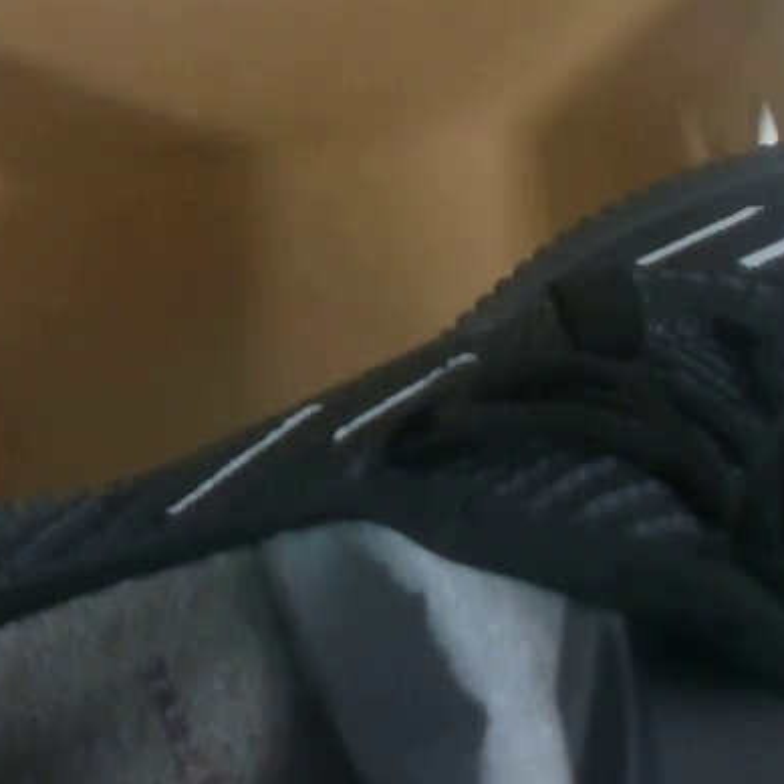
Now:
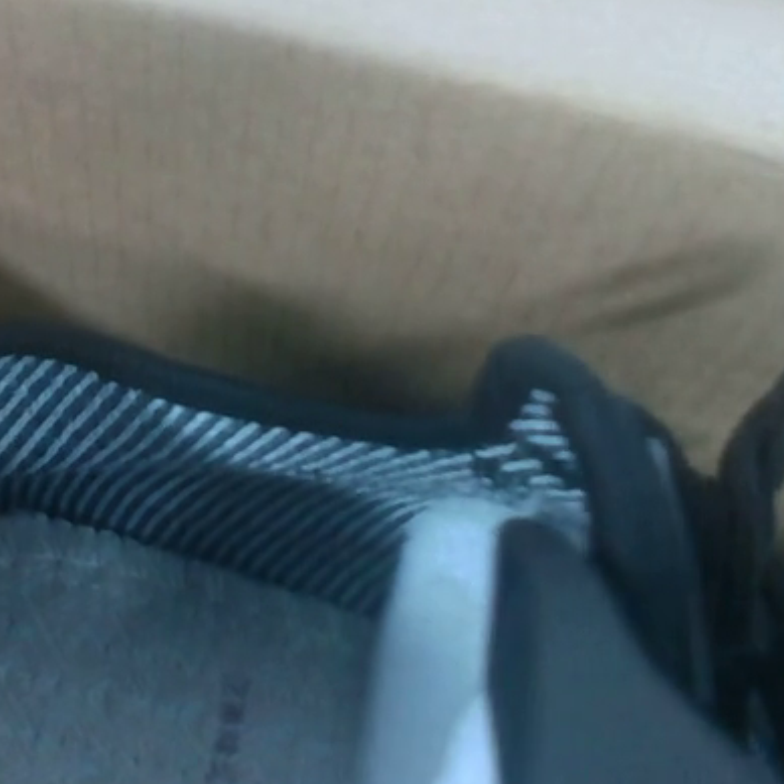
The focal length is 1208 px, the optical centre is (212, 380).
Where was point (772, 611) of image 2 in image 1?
on the gripper
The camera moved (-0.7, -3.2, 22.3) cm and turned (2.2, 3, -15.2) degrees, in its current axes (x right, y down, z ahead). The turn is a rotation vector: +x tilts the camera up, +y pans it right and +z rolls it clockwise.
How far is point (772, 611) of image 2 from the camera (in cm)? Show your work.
Same point in image 1: it moves with the camera, so can't triangulate
Depth ≈ 10.7 cm
